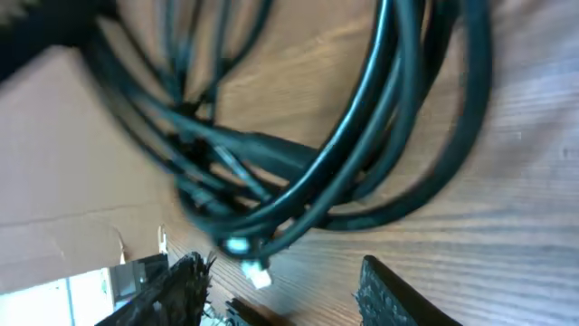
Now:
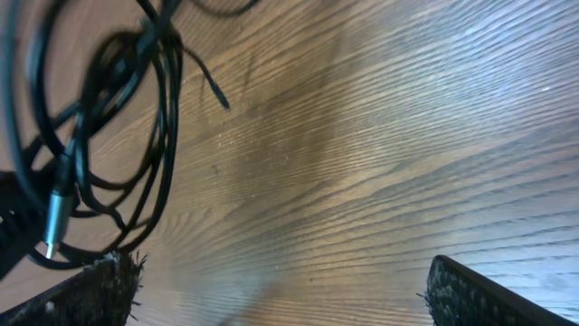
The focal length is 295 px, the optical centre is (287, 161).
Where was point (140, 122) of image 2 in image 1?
[252, 80]
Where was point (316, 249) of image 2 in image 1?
[465, 286]
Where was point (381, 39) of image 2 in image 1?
out of view
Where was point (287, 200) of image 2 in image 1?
[437, 214]
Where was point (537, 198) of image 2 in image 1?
out of view
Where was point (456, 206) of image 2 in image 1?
out of view
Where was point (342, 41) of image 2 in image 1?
out of view
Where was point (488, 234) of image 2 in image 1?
out of view
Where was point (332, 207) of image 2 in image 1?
[515, 245]
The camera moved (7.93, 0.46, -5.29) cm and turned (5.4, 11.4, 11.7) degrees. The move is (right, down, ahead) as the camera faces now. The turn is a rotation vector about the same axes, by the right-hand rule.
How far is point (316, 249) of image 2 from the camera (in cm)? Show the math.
In image 1: (465, 286)
Lens distortion: small
With the camera's turn undone = (465, 286) rotated by (-5.4, -11.4, -11.7) degrees = (420, 274)
Parallax in x = 420 − 316 = 104 px
Pixels from centre = 420 − 287 = 133 px
Depth = (focal length × move right − pixels from centre × move ahead) / parallax = (295 × 7.93 − 133 × (-5.29)) / 104 = (2339.35 − (-703.57)) / 104 = 3042.92 / 104 = 29.3 cm
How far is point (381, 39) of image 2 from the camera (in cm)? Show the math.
In image 1: out of view, so can't triangulate
Depth by eye ≈ 21.5 cm
